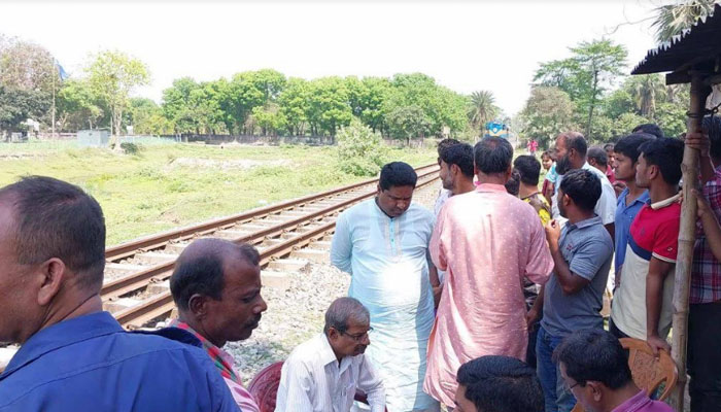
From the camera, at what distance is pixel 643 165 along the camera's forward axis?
323 centimetres

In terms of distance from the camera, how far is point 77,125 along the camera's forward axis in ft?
237

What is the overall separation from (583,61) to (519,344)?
171 ft

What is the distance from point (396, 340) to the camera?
3.49 metres

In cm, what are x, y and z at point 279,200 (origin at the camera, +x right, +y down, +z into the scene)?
(-250, -18, 1709)

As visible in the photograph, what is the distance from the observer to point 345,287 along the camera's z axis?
24.8ft

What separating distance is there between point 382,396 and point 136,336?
81.0 inches

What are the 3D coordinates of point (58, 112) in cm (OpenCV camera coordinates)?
(-3581, -1104, 6544)

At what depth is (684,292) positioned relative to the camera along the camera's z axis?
277cm

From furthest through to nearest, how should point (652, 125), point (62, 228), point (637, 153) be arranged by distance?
point (652, 125), point (637, 153), point (62, 228)

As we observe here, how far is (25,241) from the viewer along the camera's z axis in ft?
4.17

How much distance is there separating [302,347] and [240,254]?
3.47 feet

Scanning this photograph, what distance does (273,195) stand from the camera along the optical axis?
1861 cm

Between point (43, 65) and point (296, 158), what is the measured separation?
33.7m

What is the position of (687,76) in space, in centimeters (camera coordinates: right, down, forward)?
(186, -74, 315)

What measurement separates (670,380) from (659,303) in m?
0.44

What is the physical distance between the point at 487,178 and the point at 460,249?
0.46m

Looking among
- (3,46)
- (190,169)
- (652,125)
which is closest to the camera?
(652,125)

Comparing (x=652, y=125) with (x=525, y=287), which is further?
(x=652, y=125)

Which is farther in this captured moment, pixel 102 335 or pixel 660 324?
pixel 660 324

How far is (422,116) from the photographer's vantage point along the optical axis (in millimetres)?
67500

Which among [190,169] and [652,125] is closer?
[652,125]

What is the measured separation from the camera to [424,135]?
70875 millimetres
